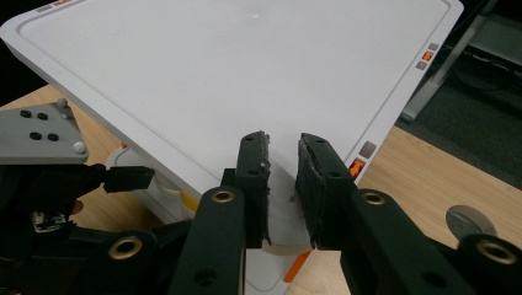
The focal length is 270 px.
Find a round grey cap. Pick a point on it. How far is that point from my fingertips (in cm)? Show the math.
Where the fingertips would meet: at (281, 162), depth: about 11.2 cm
Round grey cap: at (465, 219), depth: about 28.9 cm
Forward = object depth - fingertip depth = 28.9 - 11.2 = 17.7 cm
Right of the fingertips: about 21.5 cm
Down from the fingertips: about 7.2 cm
Straight-line distance = sqrt(forward^2 + right^2 + down^2) = sqrt(17.7^2 + 21.5^2 + 7.2^2) = 28.8 cm
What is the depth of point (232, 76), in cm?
15.1
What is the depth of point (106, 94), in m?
0.141
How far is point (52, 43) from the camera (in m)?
0.167
